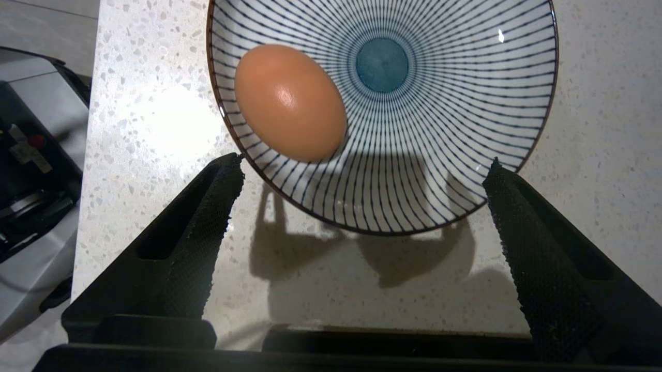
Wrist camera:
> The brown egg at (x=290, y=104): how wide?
5.7 cm
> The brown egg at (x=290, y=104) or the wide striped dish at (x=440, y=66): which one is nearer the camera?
the brown egg
